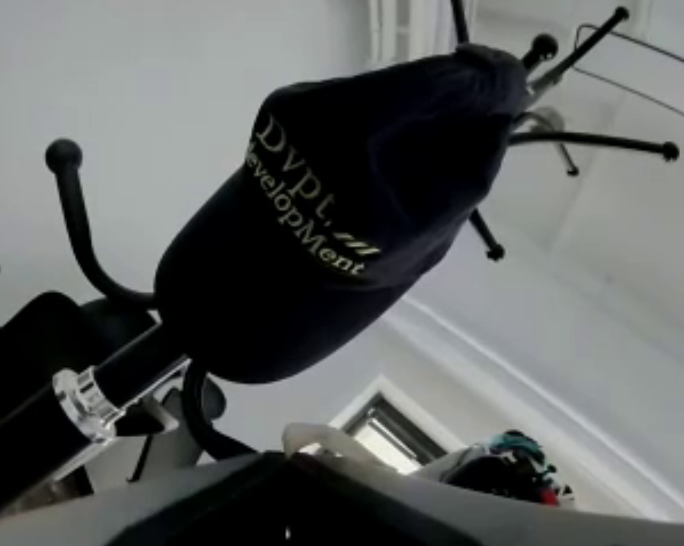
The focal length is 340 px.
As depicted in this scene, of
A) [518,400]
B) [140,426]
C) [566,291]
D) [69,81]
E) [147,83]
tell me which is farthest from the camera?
[566,291]

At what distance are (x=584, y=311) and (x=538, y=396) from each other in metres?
1.151

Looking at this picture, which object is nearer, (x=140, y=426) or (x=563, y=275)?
(x=140, y=426)

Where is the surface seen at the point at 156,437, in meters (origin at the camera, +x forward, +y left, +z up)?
(1.093, 0.678, -0.625)

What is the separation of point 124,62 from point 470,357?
1.990 metres

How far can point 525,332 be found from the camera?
2.064 m

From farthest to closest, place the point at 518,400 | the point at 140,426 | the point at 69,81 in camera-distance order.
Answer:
the point at 518,400
the point at 69,81
the point at 140,426

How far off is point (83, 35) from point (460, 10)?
1.358m

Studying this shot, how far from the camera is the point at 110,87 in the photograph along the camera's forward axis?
110.3 cm

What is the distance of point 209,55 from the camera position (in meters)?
1.355

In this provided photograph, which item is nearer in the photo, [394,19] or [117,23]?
[117,23]

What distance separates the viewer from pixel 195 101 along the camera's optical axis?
142.5cm

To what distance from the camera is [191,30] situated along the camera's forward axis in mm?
1231

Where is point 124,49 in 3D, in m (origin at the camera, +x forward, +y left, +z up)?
(1.065, 0.825, 0.913)

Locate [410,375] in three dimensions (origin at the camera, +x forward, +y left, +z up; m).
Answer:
(1.982, -0.410, -0.597)

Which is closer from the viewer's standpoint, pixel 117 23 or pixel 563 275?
pixel 117 23

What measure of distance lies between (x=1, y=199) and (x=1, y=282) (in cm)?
38.5

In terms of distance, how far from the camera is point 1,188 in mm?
927

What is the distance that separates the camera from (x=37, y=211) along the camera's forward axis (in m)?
1.087

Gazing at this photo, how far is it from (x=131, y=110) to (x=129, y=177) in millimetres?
302

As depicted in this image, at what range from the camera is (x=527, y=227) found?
2439mm

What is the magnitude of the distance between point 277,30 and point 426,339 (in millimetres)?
1765

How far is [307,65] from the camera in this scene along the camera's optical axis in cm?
180.5
